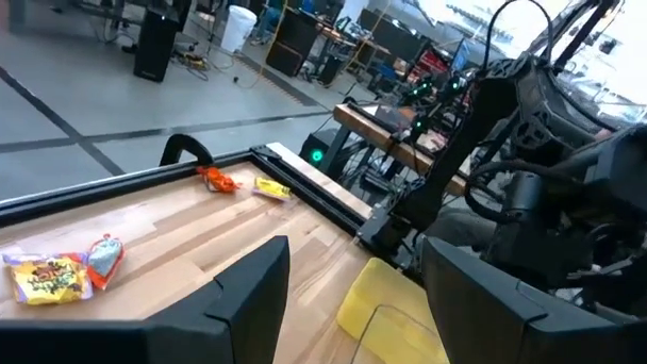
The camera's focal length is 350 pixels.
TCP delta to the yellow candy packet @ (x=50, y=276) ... Left 303 millimetres, down 148 millimetres, forward 210 millimetres
